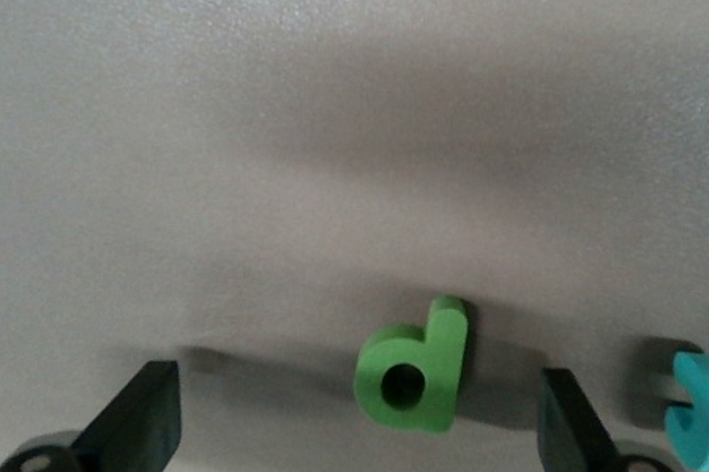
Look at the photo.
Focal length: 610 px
Putting the small green letter @ 409,370 and the small teal C-shaped letter @ 706,430 in a lunchbox without changing their sideways order in the image, on which side does the small green letter @ 409,370 end up: right or left?
left
Explaining to a person looking back at the camera: is the small green letter @ 409,370 on their right or left relative to the small teal C-shaped letter @ 706,430?
right
